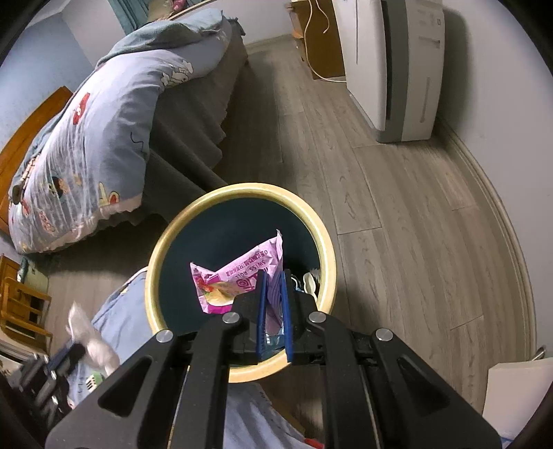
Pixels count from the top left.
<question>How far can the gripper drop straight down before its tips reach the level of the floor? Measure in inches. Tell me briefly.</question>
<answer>The drop is 14 inches.</answer>
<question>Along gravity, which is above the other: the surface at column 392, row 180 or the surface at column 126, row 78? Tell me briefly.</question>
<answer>The surface at column 126, row 78 is higher.</answer>
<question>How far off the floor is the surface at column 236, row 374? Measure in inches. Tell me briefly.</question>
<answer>Its height is 10 inches.</answer>
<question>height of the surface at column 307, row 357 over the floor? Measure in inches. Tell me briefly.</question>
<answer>It's 16 inches up.</answer>
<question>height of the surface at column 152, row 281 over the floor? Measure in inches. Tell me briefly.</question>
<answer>It's 10 inches up.</answer>
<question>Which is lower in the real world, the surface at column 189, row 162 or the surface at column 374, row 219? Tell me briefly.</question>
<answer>The surface at column 374, row 219 is lower.</answer>
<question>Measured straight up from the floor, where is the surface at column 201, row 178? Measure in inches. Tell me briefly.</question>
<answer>It's 8 inches up.</answer>
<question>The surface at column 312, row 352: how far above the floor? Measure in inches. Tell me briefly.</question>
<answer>Its height is 16 inches.</answer>
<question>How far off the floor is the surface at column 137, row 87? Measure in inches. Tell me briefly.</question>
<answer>It's 18 inches up.</answer>
